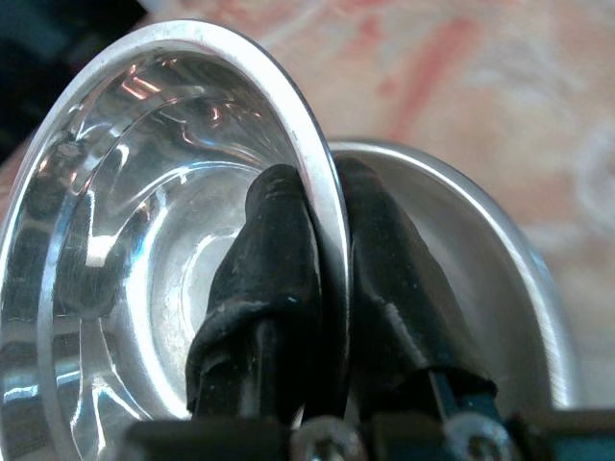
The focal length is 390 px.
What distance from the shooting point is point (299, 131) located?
0.073 metres

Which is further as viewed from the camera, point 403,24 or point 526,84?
point 403,24

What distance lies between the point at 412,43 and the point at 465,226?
139 millimetres

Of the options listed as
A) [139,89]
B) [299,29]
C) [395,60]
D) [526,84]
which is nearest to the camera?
[139,89]

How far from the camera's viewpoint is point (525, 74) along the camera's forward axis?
169 mm

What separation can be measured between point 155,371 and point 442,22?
232mm

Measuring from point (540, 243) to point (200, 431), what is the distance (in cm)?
12.1

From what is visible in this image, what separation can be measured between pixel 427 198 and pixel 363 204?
88 mm

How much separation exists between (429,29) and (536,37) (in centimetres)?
6.6

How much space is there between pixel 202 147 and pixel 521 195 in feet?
0.379

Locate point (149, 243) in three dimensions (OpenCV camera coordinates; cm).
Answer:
(-6.2, 0.7, 15.4)

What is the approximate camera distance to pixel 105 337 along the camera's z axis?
15.5 centimetres

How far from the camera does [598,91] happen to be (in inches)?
5.74

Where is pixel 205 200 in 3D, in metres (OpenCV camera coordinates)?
(-0.037, -0.009, 0.143)

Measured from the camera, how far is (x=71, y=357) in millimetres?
152

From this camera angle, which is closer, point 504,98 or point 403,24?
point 504,98

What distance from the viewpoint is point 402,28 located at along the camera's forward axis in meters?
0.241

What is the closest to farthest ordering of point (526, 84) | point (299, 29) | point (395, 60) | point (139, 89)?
point (139, 89)
point (526, 84)
point (395, 60)
point (299, 29)

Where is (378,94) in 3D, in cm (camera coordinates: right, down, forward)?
(4.0, -7.3, 21.6)

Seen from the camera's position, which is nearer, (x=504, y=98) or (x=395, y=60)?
(x=504, y=98)

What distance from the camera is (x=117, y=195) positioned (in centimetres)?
15.2

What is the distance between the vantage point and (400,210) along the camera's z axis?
6.8 cm

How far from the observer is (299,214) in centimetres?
6.4
